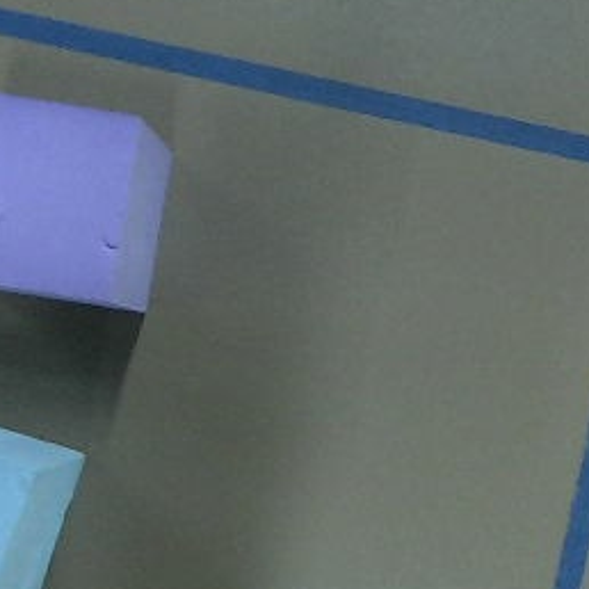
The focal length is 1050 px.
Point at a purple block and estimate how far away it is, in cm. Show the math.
Pixel: (46, 199)
Edges: (30, 293), (61, 106)
Size in pixels = √((61 − 30)² + (293 − 106)²) = 190 px
Actual size ≈ 5.9 cm
Depth = focal length × actual size / size in pixels = 1050 × 5.9 / 190 = 32.6 cm
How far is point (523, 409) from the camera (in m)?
0.39
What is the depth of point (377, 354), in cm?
39.1
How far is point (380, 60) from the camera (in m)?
0.39
